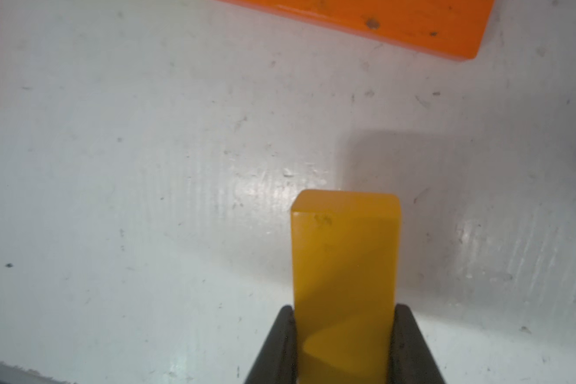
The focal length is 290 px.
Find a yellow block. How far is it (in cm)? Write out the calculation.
Position in the image: (345, 225)
Edge pixels: (294, 292), (394, 299)
Apparent size = √((394 - 294)² + (299 - 292)²) = 100 px
True size ≈ 2.7 cm
Depth = focal length × true size / apparent size = 290 × 2.7 / 100 = 7.8 cm
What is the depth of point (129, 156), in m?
0.12
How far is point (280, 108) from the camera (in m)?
0.10
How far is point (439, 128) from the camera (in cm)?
9.5
